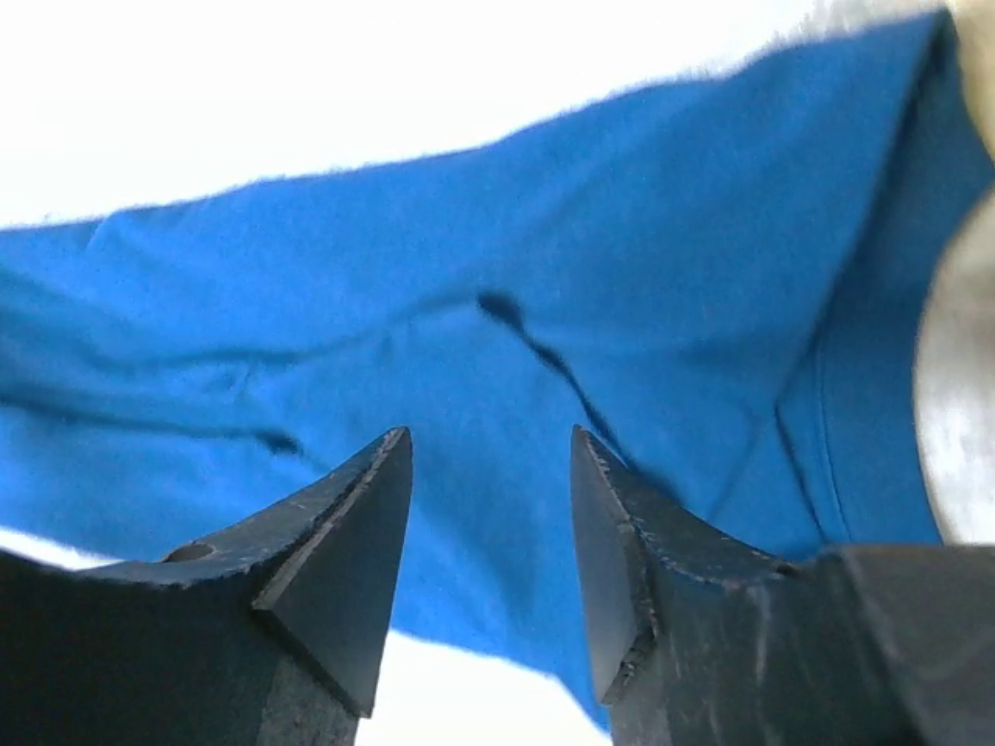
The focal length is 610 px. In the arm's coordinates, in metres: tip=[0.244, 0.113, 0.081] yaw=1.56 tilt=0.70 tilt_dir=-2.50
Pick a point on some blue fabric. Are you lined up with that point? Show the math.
Blue fabric: pixel (681, 271)
Going straight down, the gripper lands at: (580, 371)
Error right in the picture: about 0.032 m
Error up in the picture: about 0.037 m
Picture right, in the arm's axes = (cos(yaw), sin(yaw)) = (cos(1.56), sin(1.56)) = (0.011, 1.000)
Picture up, in the arm's axes = (-sin(yaw), cos(yaw)) = (-1.000, 0.011)
Move = error right * picture right + error up * picture up = 0.032 * (0.011, 1.000) + 0.037 * (-1.000, 0.011) = (-0.037, 0.032) m
Goal = tip + move = (0.244, 0.113) + (-0.037, 0.032) = (0.207, 0.145) m
Length of the move = sqrt((-0.037)^2 + 0.032^2) = 0.049 m
Lined up (within 0.02 m)? 0.049 >= 0.02, so no
